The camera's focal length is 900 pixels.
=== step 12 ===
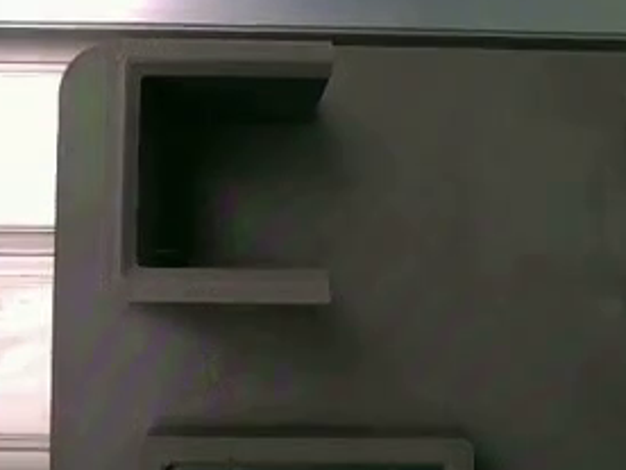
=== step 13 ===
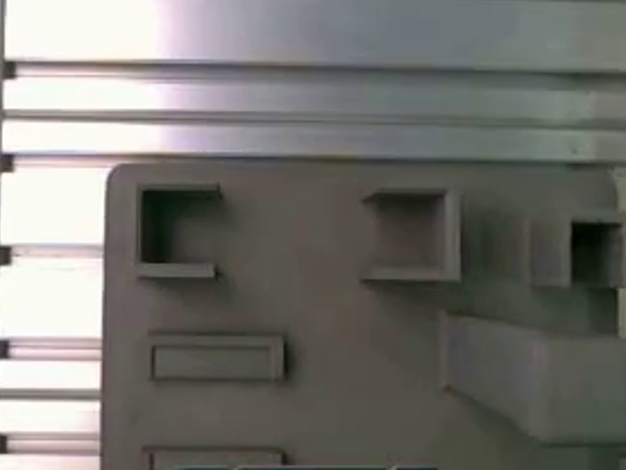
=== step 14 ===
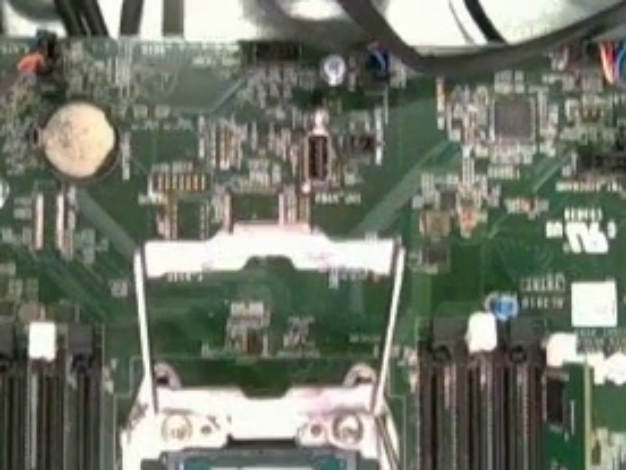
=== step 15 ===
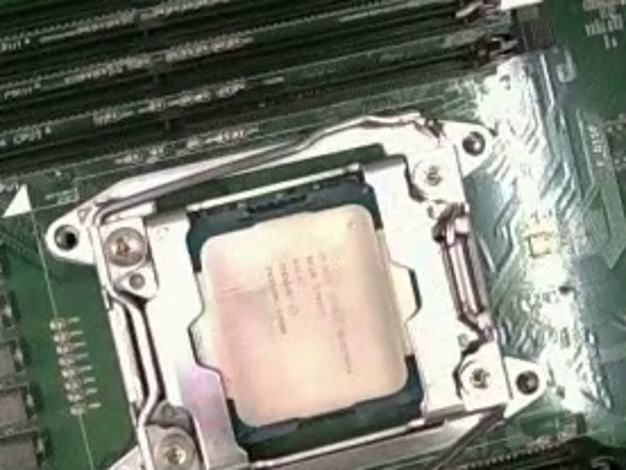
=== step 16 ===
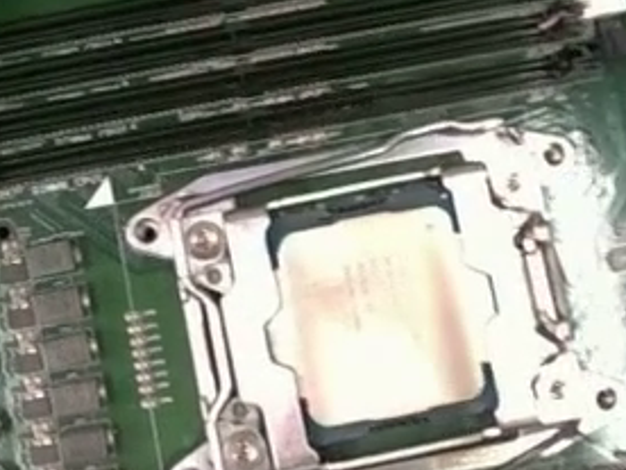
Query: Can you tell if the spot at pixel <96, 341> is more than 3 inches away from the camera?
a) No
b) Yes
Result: b)
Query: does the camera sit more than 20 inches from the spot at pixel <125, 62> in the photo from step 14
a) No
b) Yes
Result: a)
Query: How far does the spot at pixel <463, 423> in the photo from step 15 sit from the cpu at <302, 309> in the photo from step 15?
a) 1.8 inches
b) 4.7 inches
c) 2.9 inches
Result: a)
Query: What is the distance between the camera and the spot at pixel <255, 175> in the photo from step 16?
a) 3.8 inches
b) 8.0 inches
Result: b)
